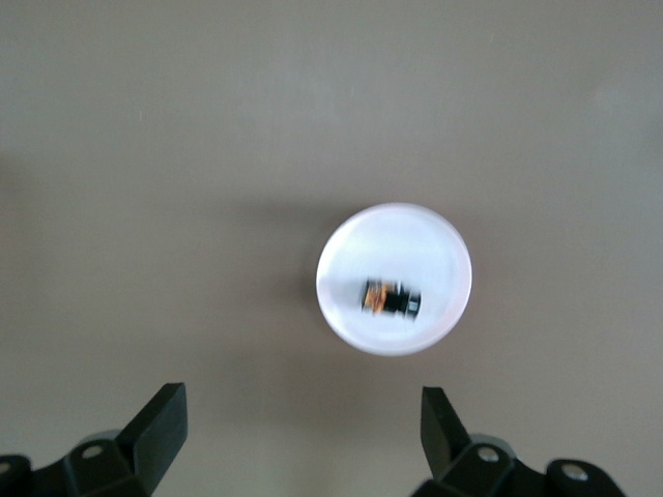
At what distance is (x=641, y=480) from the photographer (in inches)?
22.13

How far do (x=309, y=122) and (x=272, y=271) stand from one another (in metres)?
0.182

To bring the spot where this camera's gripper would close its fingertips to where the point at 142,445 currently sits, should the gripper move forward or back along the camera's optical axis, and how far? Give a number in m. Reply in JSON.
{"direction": "back", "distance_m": 0.048}

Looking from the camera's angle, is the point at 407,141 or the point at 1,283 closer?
the point at 407,141

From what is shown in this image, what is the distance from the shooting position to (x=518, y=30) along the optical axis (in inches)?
16.92

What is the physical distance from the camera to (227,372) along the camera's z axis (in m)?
0.526

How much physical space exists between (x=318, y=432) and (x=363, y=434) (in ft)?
0.200

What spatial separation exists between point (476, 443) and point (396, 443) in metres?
0.489

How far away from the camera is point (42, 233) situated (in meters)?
0.485

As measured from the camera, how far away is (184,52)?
17.20 inches

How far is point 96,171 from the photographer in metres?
0.467

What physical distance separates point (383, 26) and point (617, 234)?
1.214 ft

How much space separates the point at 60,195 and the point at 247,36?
0.288 meters

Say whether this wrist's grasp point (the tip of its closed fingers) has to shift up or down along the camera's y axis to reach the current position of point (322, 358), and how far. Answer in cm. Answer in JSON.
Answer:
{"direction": "down", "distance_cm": 8.2}

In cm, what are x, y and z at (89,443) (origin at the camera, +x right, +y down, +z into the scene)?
(-6.8, 5.4, 11.1)

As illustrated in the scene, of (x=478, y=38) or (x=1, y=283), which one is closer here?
(x=478, y=38)

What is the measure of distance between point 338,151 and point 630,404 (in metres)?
0.514

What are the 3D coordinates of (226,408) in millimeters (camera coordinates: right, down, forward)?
(-145, 214, 539)

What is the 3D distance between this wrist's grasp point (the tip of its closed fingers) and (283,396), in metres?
0.399

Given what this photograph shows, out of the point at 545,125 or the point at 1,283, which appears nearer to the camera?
the point at 545,125

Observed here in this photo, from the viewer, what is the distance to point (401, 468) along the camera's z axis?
560 mm

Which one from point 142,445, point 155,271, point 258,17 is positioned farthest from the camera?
point 155,271

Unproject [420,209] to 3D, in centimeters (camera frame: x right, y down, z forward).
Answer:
(9.8, -4.6, 45.9)

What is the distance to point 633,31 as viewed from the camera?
0.430 m

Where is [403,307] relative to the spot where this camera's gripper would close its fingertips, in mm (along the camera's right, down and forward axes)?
(93, 8, 312)

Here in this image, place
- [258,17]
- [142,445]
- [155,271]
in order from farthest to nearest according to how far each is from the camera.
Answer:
[155,271]
[258,17]
[142,445]

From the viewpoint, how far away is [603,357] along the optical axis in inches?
20.47
